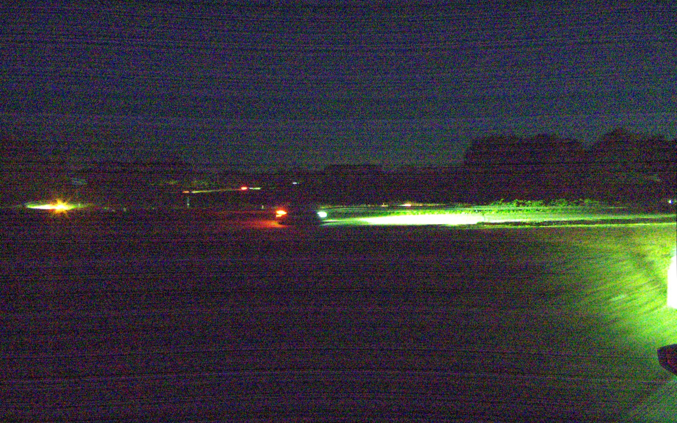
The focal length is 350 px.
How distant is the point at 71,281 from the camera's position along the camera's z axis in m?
8.97

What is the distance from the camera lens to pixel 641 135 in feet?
256

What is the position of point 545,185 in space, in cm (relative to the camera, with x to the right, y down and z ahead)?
(4606, -611, 7814)

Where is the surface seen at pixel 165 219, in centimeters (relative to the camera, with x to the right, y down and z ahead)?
(-1809, 53, 3574)

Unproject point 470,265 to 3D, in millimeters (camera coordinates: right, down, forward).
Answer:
(4001, 1518, 10732)

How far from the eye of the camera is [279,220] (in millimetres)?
32255

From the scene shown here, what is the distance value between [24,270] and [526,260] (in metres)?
16.3

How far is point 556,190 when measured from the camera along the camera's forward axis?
7345 cm

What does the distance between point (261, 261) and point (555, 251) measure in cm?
1161

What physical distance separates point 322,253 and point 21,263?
35.8ft

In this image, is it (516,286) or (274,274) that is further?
(274,274)

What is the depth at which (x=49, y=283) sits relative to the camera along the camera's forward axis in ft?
28.7

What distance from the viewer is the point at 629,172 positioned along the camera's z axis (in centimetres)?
6981

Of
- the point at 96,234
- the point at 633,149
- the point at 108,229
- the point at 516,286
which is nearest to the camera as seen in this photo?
the point at 516,286

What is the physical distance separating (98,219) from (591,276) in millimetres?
40197

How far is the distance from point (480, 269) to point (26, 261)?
52.8 feet

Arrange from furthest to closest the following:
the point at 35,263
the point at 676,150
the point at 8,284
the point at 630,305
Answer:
the point at 676,150, the point at 35,263, the point at 8,284, the point at 630,305

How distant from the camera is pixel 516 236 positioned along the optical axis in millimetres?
21389

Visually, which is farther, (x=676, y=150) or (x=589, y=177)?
(x=676, y=150)

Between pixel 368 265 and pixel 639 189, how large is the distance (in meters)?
93.3

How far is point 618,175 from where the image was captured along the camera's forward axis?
6960 cm

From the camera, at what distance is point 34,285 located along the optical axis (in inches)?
332

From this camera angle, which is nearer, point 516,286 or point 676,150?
point 516,286
